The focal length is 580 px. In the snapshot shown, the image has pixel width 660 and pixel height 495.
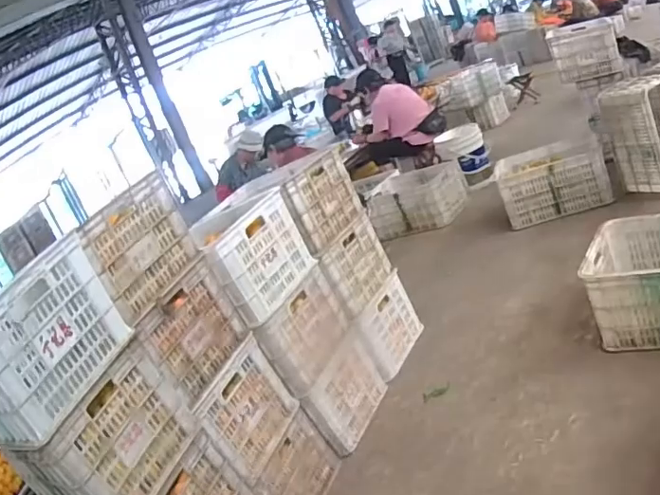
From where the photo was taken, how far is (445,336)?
208.4 cm

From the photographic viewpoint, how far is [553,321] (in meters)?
1.789

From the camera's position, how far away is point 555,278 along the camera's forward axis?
1.962 m

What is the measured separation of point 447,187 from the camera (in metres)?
3.059

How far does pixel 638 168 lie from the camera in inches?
88.62

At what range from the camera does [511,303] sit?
2018 millimetres

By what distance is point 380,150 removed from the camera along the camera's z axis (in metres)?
3.704

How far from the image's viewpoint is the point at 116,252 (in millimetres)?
1352

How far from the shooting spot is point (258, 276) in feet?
5.483
